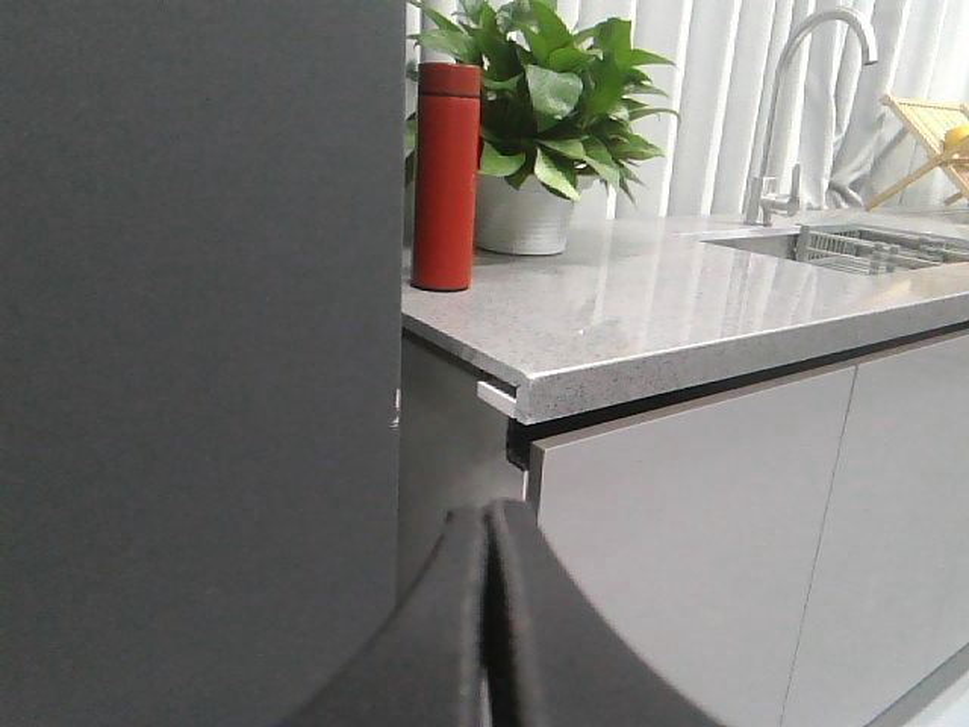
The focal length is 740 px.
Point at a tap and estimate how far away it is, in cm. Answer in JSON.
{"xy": [765, 200], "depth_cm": 156.8}
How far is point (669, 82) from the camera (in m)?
1.49
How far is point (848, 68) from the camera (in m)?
1.81
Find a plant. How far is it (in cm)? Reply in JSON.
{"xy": [560, 109], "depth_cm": 92.0}
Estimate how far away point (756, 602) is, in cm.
90.7
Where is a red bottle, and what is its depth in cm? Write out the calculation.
Position in the image: (448, 90)
Endpoints: (442, 290), (450, 64)
Size in the image = √((450 - 442)² + (290 - 64)²) = 226 px
Real size ≈ 23.7 cm
Depth = focal length · real size / size in the image = 740 · 23.7 / 226 = 77.6 cm
